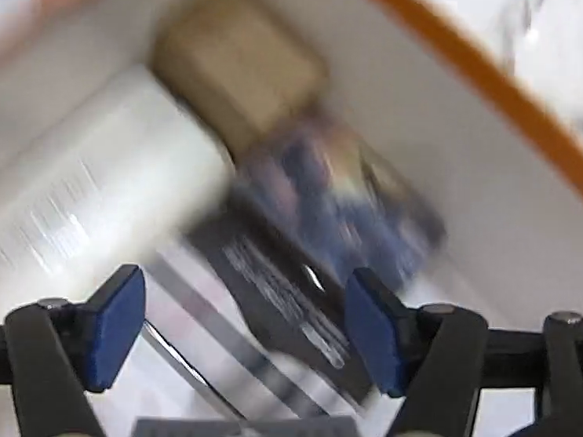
- If the gripper is at the image centre, which way, left or right, must it move in the image to get away from the white roll?
A) left
B) right
- B) right
- Would someone who claims the white roll lies left of the image centre be mistaken?
A) yes
B) no
- B) no
